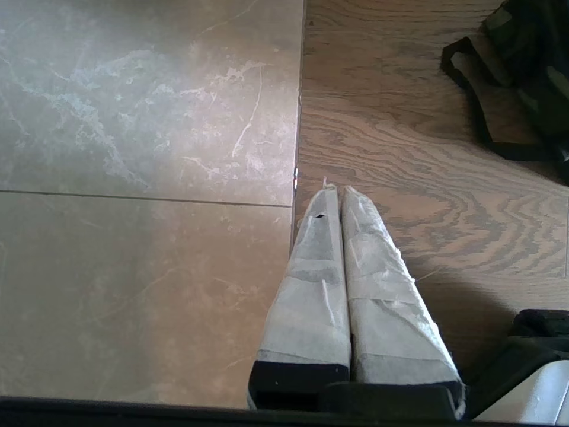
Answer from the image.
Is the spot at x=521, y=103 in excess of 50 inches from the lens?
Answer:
no
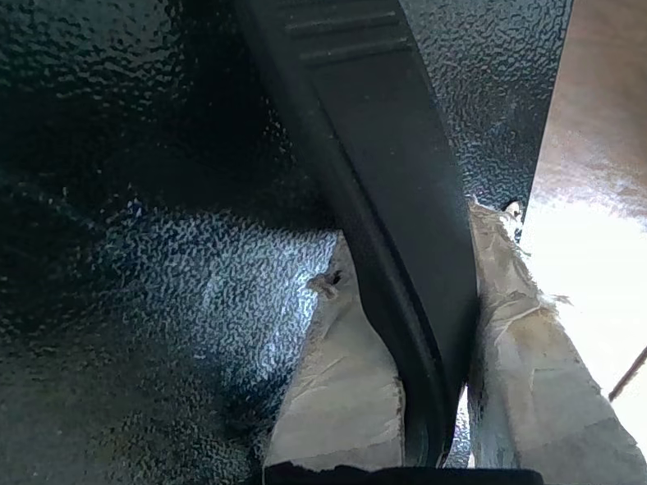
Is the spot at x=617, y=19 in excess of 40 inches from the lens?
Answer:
no
